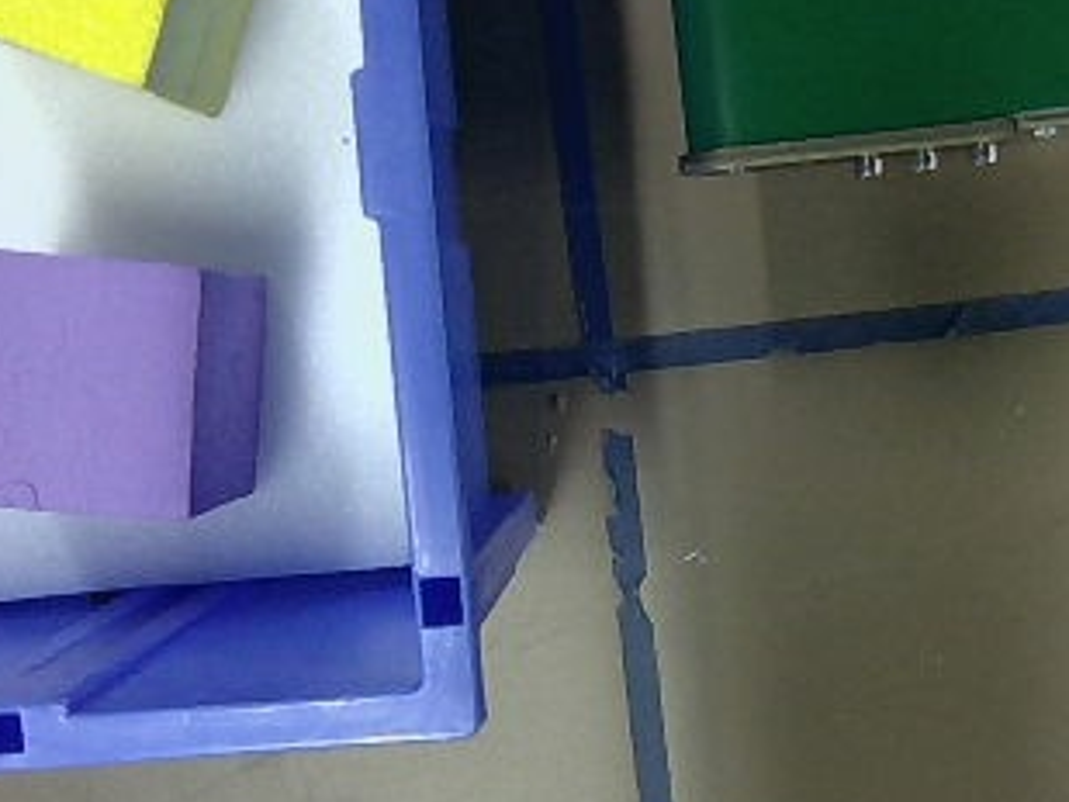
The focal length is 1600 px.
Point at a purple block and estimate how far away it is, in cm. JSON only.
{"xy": [98, 378], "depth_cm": 37.3}
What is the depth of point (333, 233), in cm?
42.8
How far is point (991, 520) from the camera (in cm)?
46.9
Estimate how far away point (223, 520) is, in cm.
43.5
